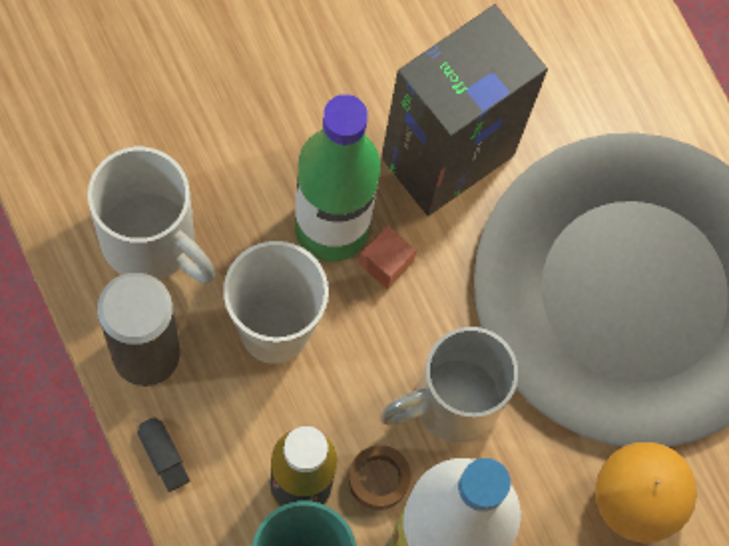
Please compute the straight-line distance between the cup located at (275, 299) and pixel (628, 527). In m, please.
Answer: 0.33 meters
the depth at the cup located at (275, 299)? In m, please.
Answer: 1.39 meters
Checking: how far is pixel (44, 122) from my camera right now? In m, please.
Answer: 1.43 meters
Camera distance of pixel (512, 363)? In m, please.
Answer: 1.29 meters
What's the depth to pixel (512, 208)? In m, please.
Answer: 1.41 meters
